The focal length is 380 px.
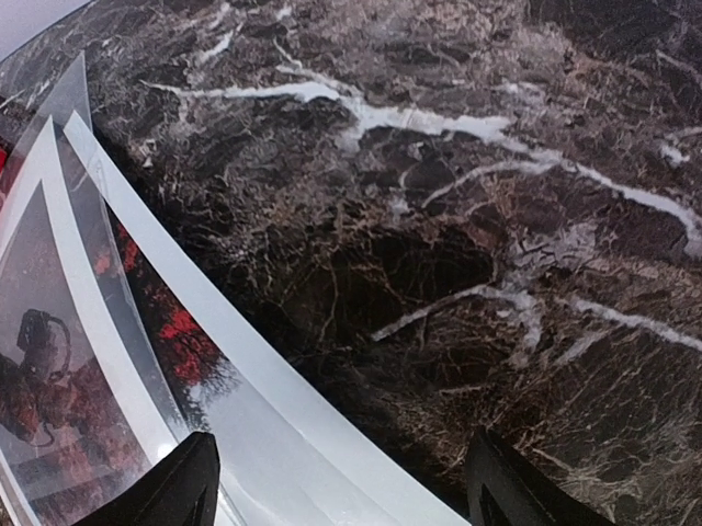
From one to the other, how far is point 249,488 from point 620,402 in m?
0.133

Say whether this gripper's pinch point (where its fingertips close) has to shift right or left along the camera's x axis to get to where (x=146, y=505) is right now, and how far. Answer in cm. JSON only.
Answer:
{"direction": "left", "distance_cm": 3.9}

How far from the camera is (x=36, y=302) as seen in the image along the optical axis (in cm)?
16.9

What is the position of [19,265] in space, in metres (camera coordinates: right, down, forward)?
(-0.214, 0.001, 0.186)

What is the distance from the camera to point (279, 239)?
140 millimetres

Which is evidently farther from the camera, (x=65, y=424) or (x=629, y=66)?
(x=65, y=424)

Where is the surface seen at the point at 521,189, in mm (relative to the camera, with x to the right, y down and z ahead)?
(60, -25, 114)

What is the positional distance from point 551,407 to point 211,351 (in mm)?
118

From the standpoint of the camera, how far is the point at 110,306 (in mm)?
145

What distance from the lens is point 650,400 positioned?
0.091m

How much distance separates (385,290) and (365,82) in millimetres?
81

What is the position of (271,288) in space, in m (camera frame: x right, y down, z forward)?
(-0.026, 0.009, 0.139)

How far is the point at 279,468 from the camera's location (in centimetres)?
11.6

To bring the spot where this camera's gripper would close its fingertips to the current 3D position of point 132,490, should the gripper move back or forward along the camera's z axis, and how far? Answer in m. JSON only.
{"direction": "back", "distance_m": 0.034}

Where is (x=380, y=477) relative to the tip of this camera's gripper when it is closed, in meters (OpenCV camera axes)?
(0.012, 0.015, 0.011)

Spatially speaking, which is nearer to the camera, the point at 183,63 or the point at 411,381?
the point at 411,381

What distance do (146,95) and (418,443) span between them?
21.5 cm

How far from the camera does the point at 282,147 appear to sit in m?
0.144

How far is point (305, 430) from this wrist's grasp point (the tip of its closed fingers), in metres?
0.024

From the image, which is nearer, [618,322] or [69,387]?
[618,322]

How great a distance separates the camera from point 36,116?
232 millimetres

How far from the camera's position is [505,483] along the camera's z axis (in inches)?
2.71

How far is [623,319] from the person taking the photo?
9.8 cm

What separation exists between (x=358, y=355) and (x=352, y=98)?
0.096 m

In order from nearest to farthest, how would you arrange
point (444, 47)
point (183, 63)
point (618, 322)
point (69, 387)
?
point (618, 322) < point (444, 47) < point (69, 387) < point (183, 63)

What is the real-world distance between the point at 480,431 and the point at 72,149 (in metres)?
0.259

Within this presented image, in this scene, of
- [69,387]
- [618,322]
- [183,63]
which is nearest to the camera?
[618,322]
